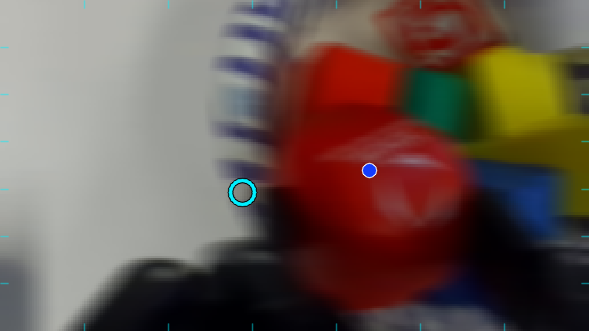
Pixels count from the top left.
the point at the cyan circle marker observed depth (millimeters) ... 188
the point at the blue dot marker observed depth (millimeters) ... 156
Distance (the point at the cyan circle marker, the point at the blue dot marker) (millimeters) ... 49
